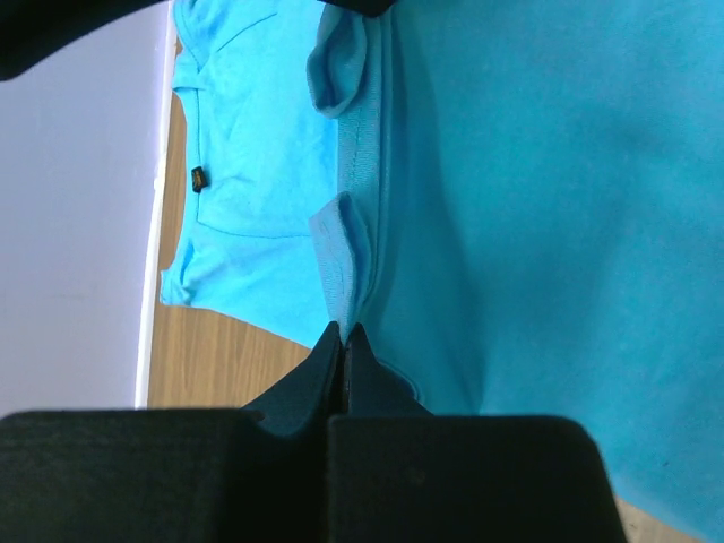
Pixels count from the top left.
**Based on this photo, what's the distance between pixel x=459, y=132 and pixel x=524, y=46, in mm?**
36 millimetres

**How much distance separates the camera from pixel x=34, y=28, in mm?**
66 millimetres

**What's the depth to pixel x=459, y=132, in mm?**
170 millimetres

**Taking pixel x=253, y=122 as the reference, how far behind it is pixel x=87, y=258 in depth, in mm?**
110 millimetres

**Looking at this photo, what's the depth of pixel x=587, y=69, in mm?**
147 millimetres

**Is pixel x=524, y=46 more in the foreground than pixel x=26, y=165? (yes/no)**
yes

